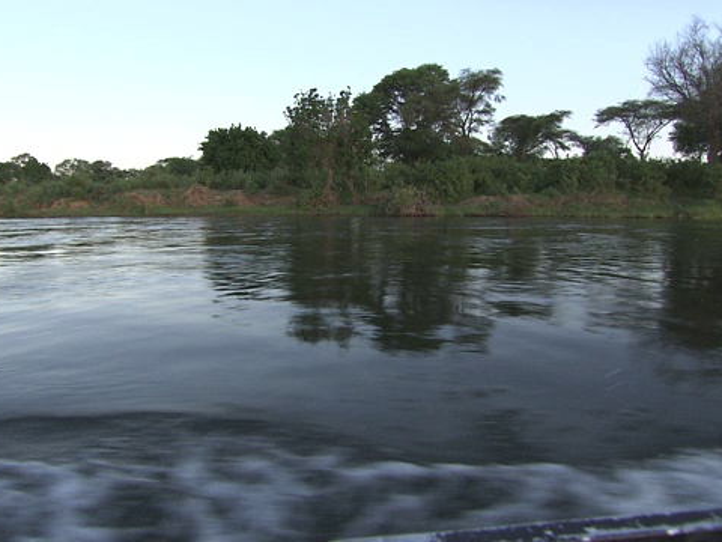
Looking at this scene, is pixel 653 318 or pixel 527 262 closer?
pixel 653 318

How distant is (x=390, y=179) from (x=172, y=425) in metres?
34.4

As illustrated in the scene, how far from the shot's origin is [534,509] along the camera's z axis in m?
2.58

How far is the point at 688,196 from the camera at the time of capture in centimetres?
3523

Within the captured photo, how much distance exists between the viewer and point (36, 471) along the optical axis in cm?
276

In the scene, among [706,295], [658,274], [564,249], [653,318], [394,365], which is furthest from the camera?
[564,249]

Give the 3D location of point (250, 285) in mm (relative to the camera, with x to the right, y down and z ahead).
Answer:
(-1703, 218, 8333)

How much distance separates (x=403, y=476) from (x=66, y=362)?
3.16m

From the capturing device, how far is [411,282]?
8522 millimetres

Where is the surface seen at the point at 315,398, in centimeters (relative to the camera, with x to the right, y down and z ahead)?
(-32, 88, 379)

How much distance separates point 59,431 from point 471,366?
9.91ft

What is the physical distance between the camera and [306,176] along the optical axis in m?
39.0

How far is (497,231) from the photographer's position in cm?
2133

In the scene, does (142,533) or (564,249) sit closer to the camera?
(142,533)

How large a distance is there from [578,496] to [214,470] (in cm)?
179

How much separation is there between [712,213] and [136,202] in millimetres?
37150

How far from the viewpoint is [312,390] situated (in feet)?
12.9

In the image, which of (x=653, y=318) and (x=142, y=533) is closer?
(x=142, y=533)

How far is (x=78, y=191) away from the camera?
41522mm

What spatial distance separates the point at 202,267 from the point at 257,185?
3148cm

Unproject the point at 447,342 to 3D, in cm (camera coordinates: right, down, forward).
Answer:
(80, 67, 523)

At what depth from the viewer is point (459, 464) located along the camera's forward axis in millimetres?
2941

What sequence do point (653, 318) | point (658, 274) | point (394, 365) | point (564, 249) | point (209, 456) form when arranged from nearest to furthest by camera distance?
1. point (209, 456)
2. point (394, 365)
3. point (653, 318)
4. point (658, 274)
5. point (564, 249)
